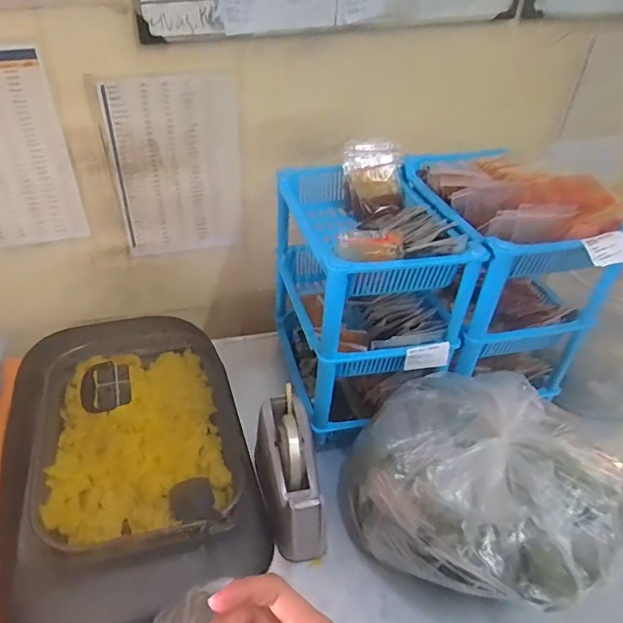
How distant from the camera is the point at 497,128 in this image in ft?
4.16

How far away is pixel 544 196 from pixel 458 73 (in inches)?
26.10

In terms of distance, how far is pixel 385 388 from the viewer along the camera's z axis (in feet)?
2.42

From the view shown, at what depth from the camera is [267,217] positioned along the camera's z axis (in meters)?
0.92

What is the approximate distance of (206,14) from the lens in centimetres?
72.5

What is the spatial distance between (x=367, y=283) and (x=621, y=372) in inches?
18.23

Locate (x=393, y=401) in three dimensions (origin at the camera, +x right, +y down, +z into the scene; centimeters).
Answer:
(10.3, 11.8, 64.4)

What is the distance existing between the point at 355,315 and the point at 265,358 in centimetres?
19.8

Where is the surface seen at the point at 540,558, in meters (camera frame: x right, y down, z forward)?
(0.222, 0.243, 0.492)

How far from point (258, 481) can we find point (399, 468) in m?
0.24

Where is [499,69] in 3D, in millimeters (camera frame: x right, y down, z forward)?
(389, -504, 1122)

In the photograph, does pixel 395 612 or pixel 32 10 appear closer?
pixel 395 612

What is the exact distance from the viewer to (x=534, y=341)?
0.74 m

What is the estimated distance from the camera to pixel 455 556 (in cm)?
51.1

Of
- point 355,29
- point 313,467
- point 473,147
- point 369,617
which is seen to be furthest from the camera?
point 473,147

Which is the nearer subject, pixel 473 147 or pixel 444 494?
pixel 444 494

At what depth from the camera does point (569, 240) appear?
62.0 cm

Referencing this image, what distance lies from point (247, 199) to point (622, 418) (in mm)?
726

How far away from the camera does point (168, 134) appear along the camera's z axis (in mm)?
805

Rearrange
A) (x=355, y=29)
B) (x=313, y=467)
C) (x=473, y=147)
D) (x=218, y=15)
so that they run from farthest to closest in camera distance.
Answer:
(x=473, y=147), (x=355, y=29), (x=218, y=15), (x=313, y=467)

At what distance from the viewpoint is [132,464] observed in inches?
25.68

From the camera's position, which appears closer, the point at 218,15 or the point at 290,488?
the point at 290,488

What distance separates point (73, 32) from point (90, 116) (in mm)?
109
